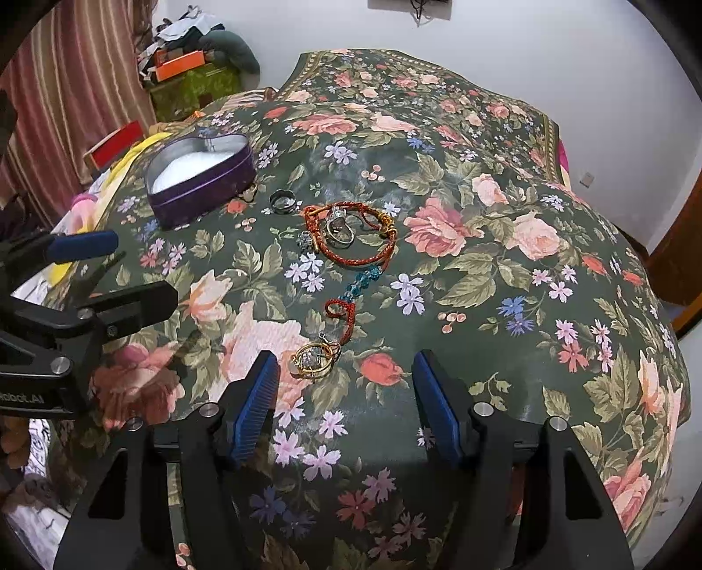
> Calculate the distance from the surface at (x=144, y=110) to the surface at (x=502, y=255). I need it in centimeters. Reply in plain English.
Measured point to point, the surface at (x=144, y=110) and the surface at (x=502, y=255) are 193.9 centimeters apart.
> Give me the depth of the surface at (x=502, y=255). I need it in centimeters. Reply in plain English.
The distance from the camera to the surface at (x=502, y=255) is 14.1 centimeters.
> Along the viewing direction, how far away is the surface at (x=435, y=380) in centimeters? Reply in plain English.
In this image, the depth of the surface at (x=435, y=380) is roughly 8.9 centimeters.
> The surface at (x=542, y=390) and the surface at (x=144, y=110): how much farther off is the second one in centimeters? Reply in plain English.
Subtracting the depth of the surface at (x=542, y=390) from that of the surface at (x=144, y=110) gives 97.7 centimeters.
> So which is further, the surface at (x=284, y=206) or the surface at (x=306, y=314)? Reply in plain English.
In this photo, of the surface at (x=284, y=206) and the surface at (x=306, y=314), the more distant one is the surface at (x=284, y=206).
